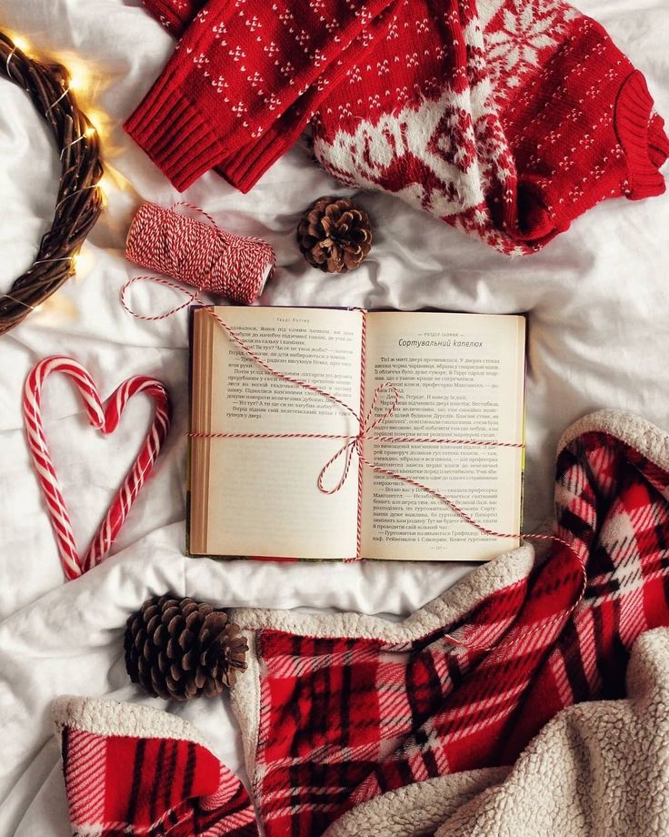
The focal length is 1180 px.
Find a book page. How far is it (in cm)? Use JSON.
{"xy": [444, 407], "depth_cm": 94.2}
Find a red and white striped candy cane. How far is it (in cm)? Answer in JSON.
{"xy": [105, 426], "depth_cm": 95.5}
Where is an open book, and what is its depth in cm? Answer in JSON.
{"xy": [368, 499], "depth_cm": 94.5}
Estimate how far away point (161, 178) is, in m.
0.928
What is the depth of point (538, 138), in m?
0.892
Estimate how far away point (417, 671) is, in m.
0.949
